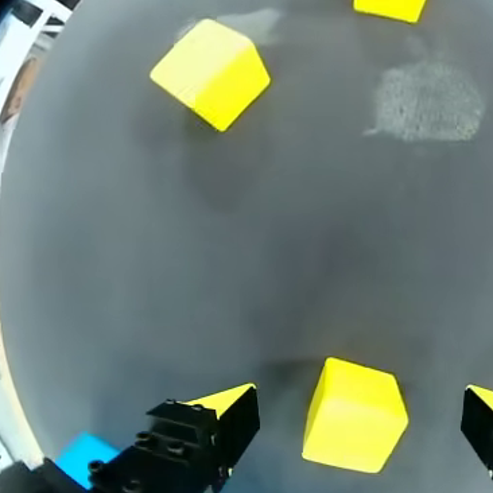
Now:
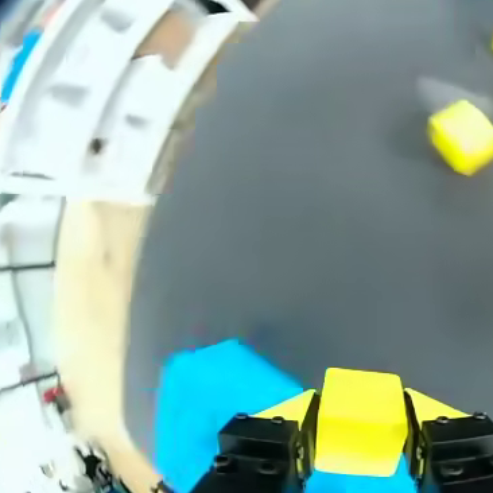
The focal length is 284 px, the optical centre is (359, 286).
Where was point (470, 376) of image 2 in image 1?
hidden
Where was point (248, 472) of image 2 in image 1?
on the gripper
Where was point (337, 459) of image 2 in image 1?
moved
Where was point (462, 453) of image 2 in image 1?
on the gripper
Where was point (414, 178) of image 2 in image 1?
[163, 166]
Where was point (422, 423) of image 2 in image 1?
on the gripper
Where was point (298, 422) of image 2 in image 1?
on the gripper
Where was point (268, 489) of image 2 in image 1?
on the gripper
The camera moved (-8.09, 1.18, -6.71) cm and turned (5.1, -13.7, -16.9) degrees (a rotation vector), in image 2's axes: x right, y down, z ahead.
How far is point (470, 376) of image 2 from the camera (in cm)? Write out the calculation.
Same point in image 1: hidden, so can't triangulate
Depth by eye ≈ 18.6 cm
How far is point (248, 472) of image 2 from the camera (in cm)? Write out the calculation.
Same point in image 1: it moves with the camera, so can't triangulate
Depth by eye ≈ 6.1 cm
